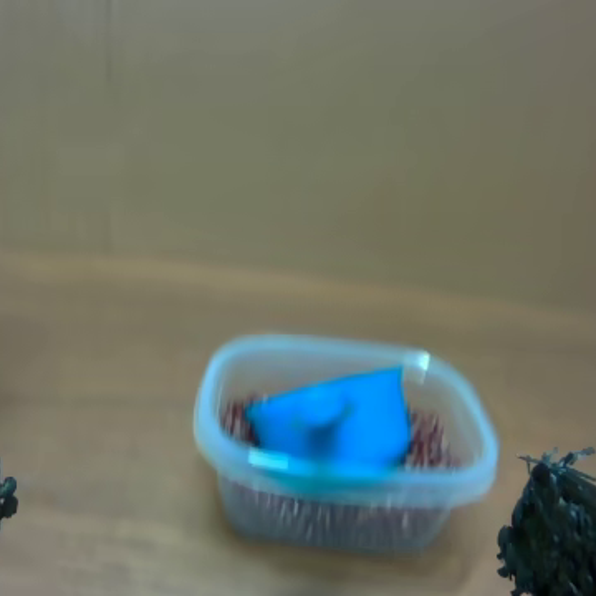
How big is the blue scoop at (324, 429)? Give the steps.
True size: about 7.8 cm
Edge pixels: (260, 441), (407, 414)
Size in pixels = sqrt((407 - 260)^2 + (441 - 414)^2) = 149 px
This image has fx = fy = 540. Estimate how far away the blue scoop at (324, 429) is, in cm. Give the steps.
Distance from the camera = focal length * true size / size in pixels = 540 * 7.8 / 149 = 28.3 cm
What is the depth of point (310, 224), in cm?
61.2
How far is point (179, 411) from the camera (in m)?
0.389
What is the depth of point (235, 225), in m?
0.614
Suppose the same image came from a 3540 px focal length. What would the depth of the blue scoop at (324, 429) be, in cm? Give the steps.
Distance from the camera = focal length * true size / size in pixels = 3540 * 7.8 / 149 = 185.3 cm
